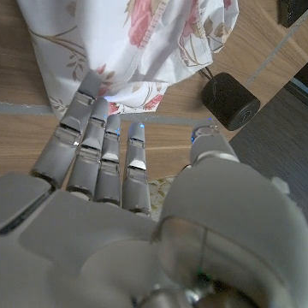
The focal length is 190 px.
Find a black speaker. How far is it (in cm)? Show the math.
Location: (232, 101)
Opposite edges: (208, 82), (249, 120)
Span in the image = sqrt((249 - 208)^2 + (120 - 82)^2) = 56 px
Real span ≈ 12.0 cm
Distance = focal length * real span / span in the image = 190 * 12.0 / 56 = 40.7 cm
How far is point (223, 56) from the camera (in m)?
0.396
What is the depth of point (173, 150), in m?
0.602
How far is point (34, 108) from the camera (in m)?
0.296
